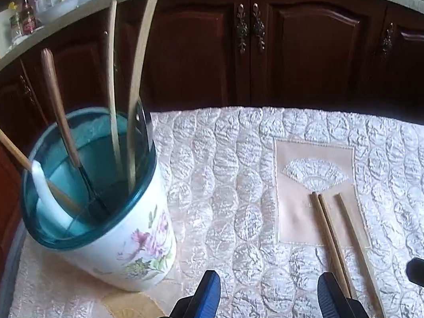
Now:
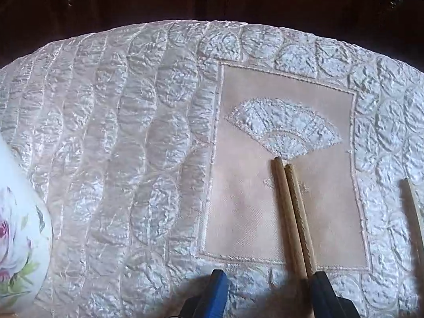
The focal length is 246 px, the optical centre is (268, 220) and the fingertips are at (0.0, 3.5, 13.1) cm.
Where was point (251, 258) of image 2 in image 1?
[305, 243]
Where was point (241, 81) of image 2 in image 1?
[287, 149]
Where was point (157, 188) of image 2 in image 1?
[249, 211]
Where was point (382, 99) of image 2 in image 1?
[370, 148]
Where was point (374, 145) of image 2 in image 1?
[368, 178]
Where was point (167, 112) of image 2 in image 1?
[246, 169]
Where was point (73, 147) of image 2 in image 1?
[183, 189]
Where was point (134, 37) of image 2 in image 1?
[216, 120]
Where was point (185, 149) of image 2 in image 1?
[260, 190]
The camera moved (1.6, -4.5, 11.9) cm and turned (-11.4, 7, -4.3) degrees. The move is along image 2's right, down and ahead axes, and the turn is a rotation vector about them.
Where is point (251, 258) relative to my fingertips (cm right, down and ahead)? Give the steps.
In image 1: (305, 243)
Lens distortion: small
Without the rotation = (305, 243) rotated by (11.4, -7, 4.3) degrees = (275, 195)
Shift in y = 195 - 258 = -63 px
Pixels from centre = 195 - 220 = -25 px
Depth = (focal length * move down - pixels from centre * move ahead) / shift = (246 * (-4.5) - (-25) * 11.9) / (-63) = (-1107 - (-297.5)) / (-63) = -809.5 / (-63) = 12.8 cm
Right of the camera = (x - centre x) * depth / focal length = (251 - 268) * 12.8 / 246 = -0.9 cm
Down from the camera = (y - centre y) * depth / focal length = (258 - 220) * 12.8 / 246 = 2.0 cm
From the fingertips = (right, down, depth) - fingertips = (-0.9, 2.0, 12.8) - (0.0, 3.5, 13.1) = (-0.9, -1.5, -0.3) cm
Would closing now pinch that exact spot? maybe
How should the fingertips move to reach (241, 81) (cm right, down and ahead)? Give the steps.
In image 1: (287, 149)
Lens distortion: too large to triangulate
Depth by eye ~ 15.2 cm
Right of the camera ~ -1.9 cm
Down from the camera ~ -9.8 cm
From the fingertips = (right, down, depth) - fingertips = (-1.9, -9.8, 15.2) - (0.0, 3.5, 13.1) = (-1.9, -13.3, 2.1) cm
Would closing now pinch that exact spot? no
